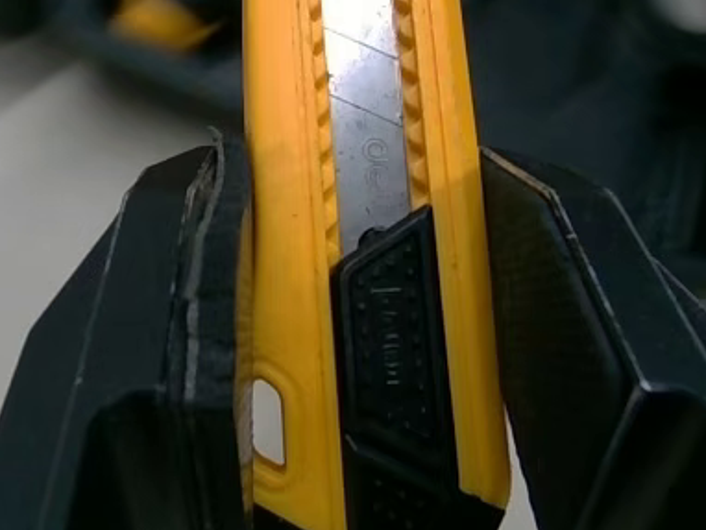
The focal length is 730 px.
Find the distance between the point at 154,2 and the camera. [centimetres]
19.3
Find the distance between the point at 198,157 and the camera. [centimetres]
8.2
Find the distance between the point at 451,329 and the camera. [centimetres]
8.3
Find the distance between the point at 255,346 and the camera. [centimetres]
8.3
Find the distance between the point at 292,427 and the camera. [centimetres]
8.1
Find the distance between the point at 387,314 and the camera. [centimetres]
8.3
